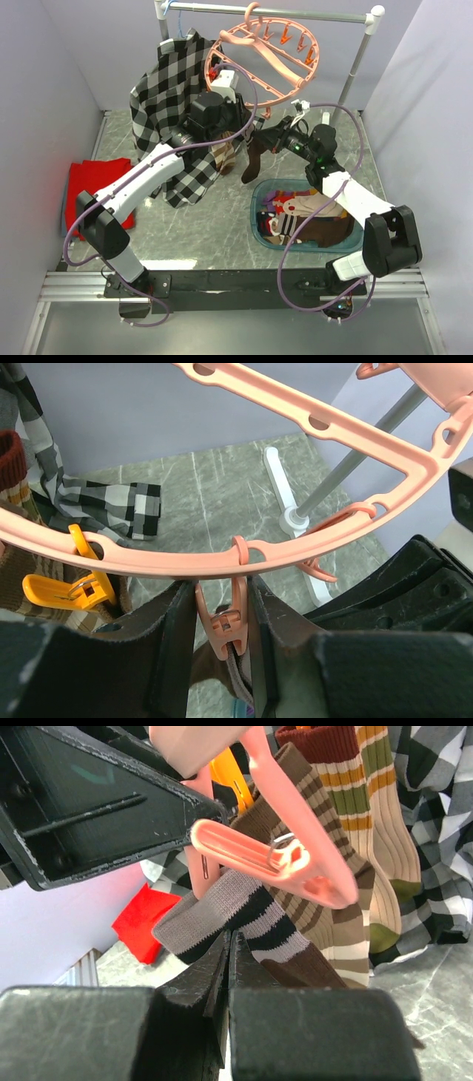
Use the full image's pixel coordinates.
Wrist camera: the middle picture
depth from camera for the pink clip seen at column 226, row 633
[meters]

0.145 m

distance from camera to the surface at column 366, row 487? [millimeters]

693 mm

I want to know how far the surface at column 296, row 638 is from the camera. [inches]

2.7 in

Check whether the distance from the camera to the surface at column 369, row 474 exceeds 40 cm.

yes

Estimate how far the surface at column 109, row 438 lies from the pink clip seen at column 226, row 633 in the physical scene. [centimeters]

45.9 cm

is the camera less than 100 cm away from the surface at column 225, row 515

yes

